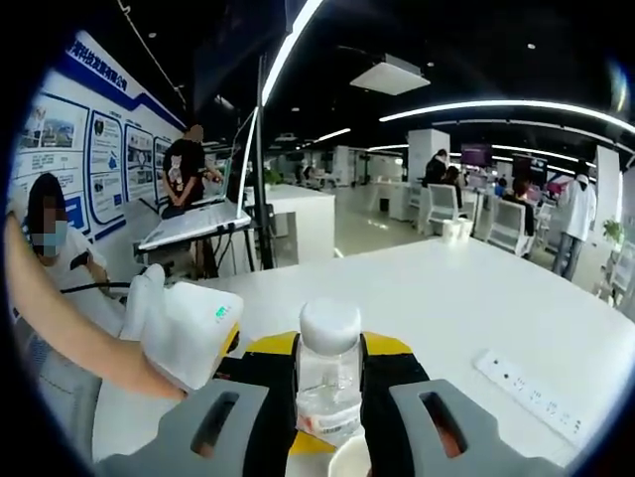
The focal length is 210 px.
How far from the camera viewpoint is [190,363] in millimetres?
84

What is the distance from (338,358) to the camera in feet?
0.32

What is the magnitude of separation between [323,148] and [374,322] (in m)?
5.14

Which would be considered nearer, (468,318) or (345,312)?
(345,312)

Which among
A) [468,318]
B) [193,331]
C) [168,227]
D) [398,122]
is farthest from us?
[398,122]

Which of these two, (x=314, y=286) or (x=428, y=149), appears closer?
(x=314, y=286)

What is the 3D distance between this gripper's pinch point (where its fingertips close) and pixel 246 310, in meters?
0.30

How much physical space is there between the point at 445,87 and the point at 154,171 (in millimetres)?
5194

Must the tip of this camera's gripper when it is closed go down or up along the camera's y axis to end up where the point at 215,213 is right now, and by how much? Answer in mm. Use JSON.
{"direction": "up", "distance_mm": 132}

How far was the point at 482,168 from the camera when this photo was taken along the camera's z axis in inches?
95.60

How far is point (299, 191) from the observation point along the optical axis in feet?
7.80

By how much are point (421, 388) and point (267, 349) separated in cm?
6.9

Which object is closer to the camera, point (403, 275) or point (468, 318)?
point (468, 318)

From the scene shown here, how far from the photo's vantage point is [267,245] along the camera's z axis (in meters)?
0.62

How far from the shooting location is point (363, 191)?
15.292ft

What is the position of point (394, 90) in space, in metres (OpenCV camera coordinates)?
(1.097, -2.481, 2.661)

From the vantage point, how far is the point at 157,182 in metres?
2.51

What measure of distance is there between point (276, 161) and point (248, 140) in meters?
4.80

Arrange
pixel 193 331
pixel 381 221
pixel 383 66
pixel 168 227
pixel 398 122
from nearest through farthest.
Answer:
pixel 193 331
pixel 168 227
pixel 383 66
pixel 381 221
pixel 398 122

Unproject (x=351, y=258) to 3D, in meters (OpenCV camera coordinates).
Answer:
(0.069, 0.048, 0.592)

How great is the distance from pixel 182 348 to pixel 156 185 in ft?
12.22

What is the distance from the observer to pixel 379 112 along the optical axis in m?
4.20

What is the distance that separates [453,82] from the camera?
7.393ft

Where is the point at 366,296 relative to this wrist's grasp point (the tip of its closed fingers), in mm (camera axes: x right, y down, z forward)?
(68, 55, 284)

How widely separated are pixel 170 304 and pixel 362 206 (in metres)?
4.59

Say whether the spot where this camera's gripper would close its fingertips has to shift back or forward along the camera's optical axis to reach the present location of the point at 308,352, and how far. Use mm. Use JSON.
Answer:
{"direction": "back", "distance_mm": 29}

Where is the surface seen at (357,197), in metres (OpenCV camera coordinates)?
(0.678, -1.008, 4.616)
